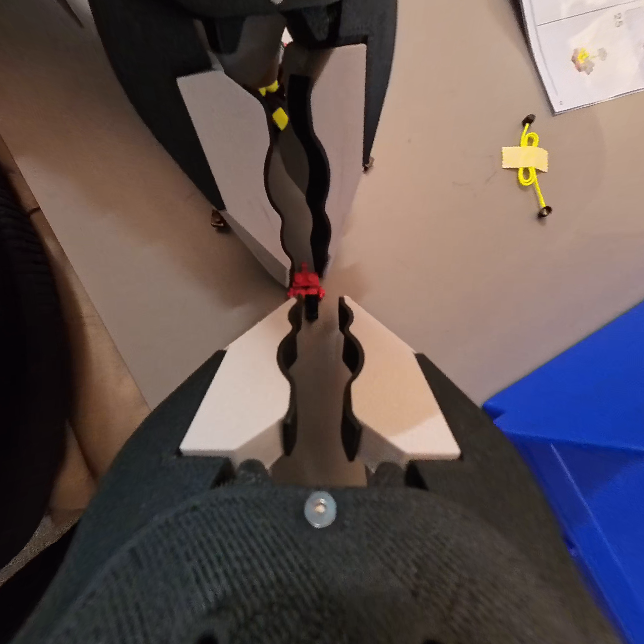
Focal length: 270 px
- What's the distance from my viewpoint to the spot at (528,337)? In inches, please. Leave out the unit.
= 7.3
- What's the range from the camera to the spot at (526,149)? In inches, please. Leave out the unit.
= 7.5
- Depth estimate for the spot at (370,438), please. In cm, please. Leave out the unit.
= 6.9
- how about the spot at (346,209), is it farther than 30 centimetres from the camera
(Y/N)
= N
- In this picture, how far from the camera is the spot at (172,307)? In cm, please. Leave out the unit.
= 16.4
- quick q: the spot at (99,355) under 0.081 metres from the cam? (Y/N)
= N
